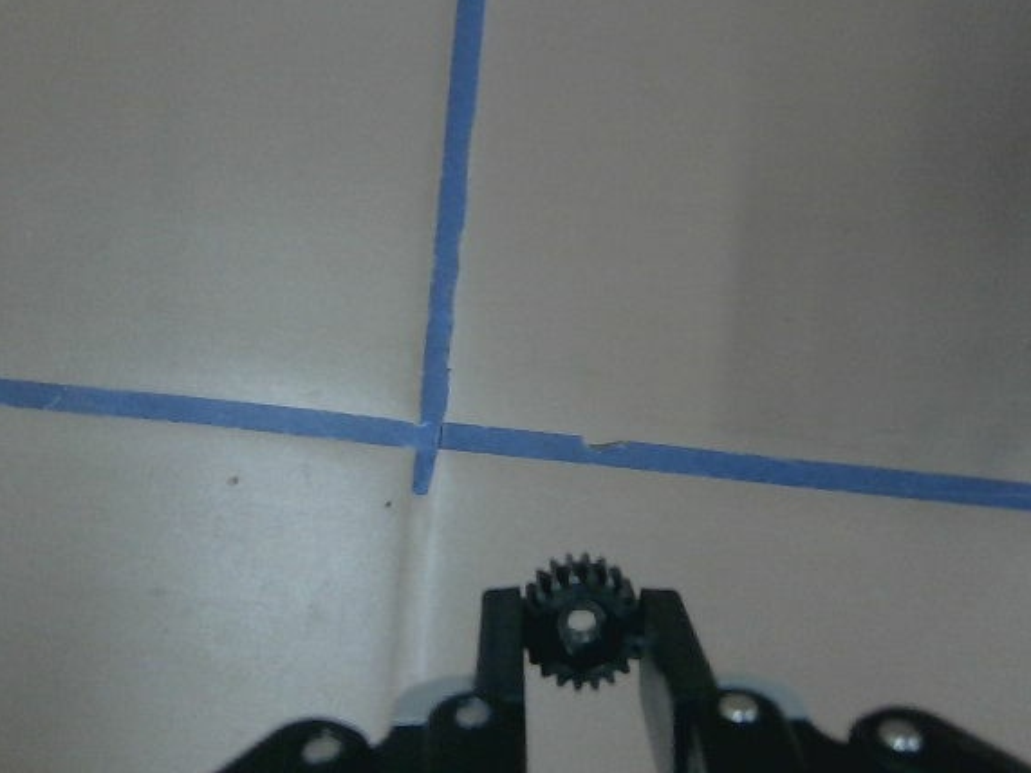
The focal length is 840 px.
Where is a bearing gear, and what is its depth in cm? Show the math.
Position in the image: (580, 605)
Endpoints: (583, 555), (583, 683)
Span in the image = 683 - 555 = 128 px
Actual span ≈ 2.1 cm
Depth = focal length × actual span / span in the image = 840 × 2.1 / 128 = 13.8 cm
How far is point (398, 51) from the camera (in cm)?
29.9
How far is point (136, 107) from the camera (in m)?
0.305
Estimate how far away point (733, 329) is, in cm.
29.8
